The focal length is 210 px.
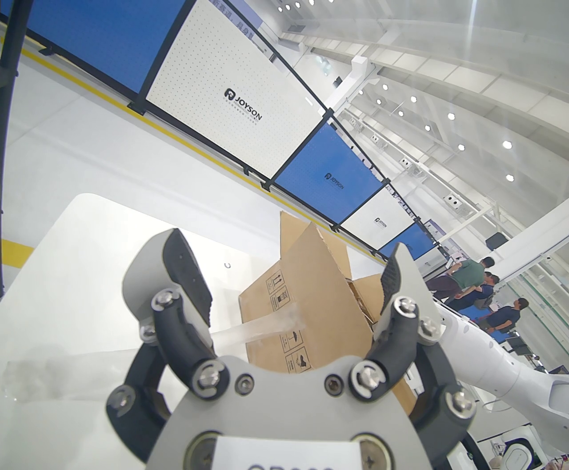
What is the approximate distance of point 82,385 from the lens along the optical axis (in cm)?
24.4

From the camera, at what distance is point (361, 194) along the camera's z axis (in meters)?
3.183

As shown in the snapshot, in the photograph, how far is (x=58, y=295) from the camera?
0.283 m

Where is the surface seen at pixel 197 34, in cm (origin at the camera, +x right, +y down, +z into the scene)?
(-71.3, -154.8, 153.2)

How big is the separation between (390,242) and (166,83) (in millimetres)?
4245

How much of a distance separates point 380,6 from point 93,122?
637.1cm

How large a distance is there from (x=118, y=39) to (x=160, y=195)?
1265 millimetres

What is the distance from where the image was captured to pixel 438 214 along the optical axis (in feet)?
18.797

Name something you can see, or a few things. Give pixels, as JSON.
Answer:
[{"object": "clear plastic bag", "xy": [263, 322]}]

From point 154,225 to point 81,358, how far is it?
28.6cm

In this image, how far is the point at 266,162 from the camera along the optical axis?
97.43 inches

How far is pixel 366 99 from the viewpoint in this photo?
19.760ft

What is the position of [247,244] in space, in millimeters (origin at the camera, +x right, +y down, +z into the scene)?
(-337, 69, 1720)

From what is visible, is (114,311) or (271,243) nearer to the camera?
(114,311)

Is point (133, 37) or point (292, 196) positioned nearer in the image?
point (133, 37)

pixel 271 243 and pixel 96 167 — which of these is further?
pixel 271 243

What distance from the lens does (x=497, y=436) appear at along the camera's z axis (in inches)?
71.60

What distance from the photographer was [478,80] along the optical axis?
399.4cm
